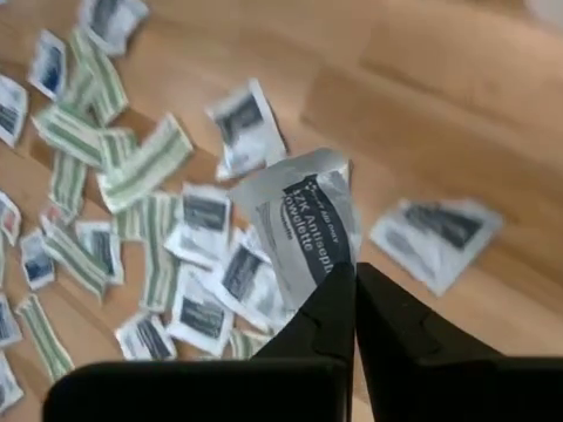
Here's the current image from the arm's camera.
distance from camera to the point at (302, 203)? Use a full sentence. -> Seen from the camera, the point at (302, 203) lies at a depth of 10.5 centimeters.
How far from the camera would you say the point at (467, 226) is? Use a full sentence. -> Looking through the camera, the point at (467, 226) is about 18.5 centimeters away.
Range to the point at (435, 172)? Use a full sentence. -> The picture puts the point at (435, 172) at a depth of 19.2 centimeters.
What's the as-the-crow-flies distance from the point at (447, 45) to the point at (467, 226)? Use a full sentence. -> The real-world distance between the point at (447, 45) and the point at (467, 226) is approximately 9.3 centimeters.
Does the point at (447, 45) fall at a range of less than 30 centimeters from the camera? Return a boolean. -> True
